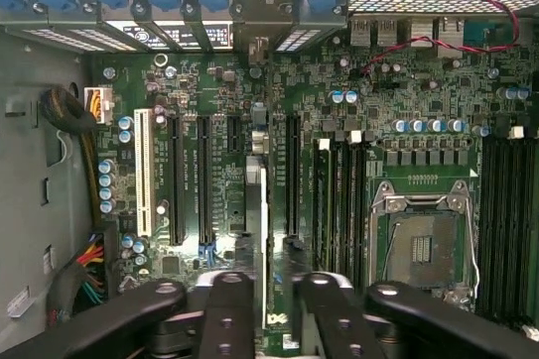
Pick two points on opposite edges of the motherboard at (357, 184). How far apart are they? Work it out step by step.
Real size ≈ 30.9 cm
Edges: (104, 216), (533, 162)
Size in the image = √((533 − 104)² + (216 − 162)²) = 432 px
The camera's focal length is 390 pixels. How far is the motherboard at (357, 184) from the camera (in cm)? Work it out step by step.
Distance = focal length × real size / size in the image = 390 × 30.9 / 432 = 27.9 cm
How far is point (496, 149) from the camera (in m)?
0.278
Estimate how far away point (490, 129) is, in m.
0.280
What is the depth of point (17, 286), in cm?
18.5
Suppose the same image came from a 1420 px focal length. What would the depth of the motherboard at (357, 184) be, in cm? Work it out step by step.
Distance = focal length × real size / size in the image = 1420 × 30.9 / 432 = 101.6 cm
